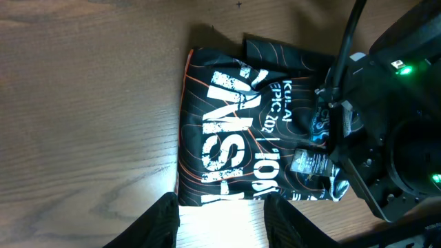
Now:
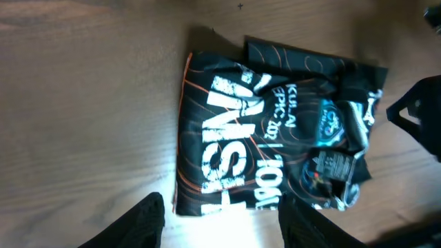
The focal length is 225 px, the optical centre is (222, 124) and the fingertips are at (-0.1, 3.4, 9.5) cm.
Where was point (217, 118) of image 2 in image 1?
[217, 111]
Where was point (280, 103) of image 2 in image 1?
[277, 98]
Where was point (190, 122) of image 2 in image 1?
[191, 115]
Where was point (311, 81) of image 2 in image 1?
[307, 77]
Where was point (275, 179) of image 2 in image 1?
[272, 171]
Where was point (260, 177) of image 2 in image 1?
[258, 169]
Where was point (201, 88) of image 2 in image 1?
[201, 82]
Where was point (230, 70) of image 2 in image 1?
[229, 66]
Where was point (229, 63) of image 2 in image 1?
[228, 59]
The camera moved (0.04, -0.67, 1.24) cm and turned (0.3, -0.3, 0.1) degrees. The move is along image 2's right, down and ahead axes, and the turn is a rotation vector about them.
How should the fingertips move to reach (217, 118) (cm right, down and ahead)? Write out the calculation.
In image 1: (217, 111)
Lens distortion: small
Corrected for the turn = (217, 111) rotated by (-0.3, 0.3, -0.1) degrees = (218, 112)
Disparity in y = 112 - 118 = -6 px, too small to triangulate
Depth by eye: about 23.4 cm
Right of the camera = (x - centre x) * depth / focal length = (217 - 222) * 23.4 / 225 = -0.5 cm
Down from the camera = (y - centre y) * depth / focal length = (118 - 124) * 23.4 / 225 = -0.6 cm
From the fingertips = (right, down, depth) - fingertips = (-0.5, -0.6, 23.4) - (-0.1, 3.4, 9.5) = (-0.4, -4.0, 13.9) cm
Between the fingers? no
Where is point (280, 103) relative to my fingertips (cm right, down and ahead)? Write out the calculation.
In image 1: (277, 98)
Lens distortion: small
Corrected for the turn = (277, 98) rotated by (-0.3, 0.3, -0.1) degrees = (278, 99)
Disparity in y = 99 - 103 = -4 px, too small to triangulate
Depth by eye: about 24.3 cm
Right of the camera = (x - centre x) * depth / focal length = (280 - 222) * 24.3 / 225 = 6.3 cm
Down from the camera = (y - centre y) * depth / focal length = (103 - 124) * 24.3 / 225 = -2.3 cm
From the fingertips = (right, down, depth) - fingertips = (6.3, -2.3, 24.3) - (-0.1, 3.4, 9.5) = (6.4, -5.7, 14.8) cm
Between the fingers? no
